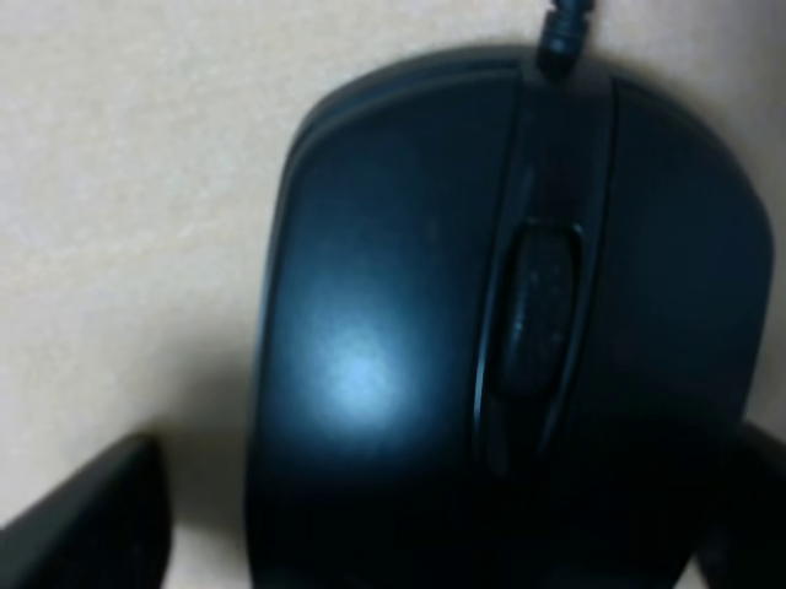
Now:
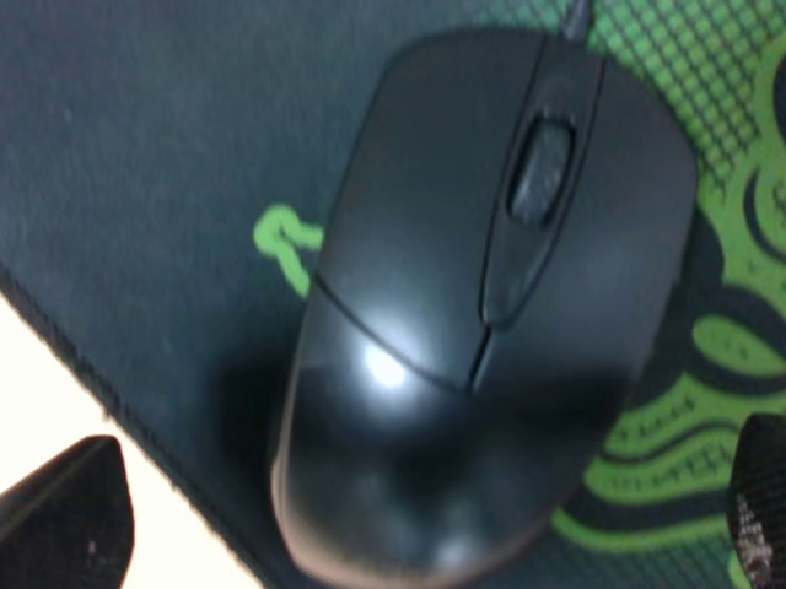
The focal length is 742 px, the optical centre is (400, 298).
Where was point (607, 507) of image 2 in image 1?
out of view
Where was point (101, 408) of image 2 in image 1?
out of view
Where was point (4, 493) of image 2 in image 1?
on the gripper
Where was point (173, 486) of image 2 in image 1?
out of view
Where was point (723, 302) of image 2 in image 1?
out of view
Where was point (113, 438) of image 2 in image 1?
on the gripper
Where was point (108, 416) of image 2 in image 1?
out of view
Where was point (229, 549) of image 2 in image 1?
out of view
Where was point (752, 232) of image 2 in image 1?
out of view
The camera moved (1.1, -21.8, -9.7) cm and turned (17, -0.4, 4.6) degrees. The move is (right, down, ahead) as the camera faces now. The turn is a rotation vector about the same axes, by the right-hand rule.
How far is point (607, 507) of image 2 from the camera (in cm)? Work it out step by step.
Match in image 1: out of view, so can't triangulate
Depth ≈ 15.9 cm
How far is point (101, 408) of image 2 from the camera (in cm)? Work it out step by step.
Match in image 1: out of view, so can't triangulate
Depth ≈ 15.2 cm
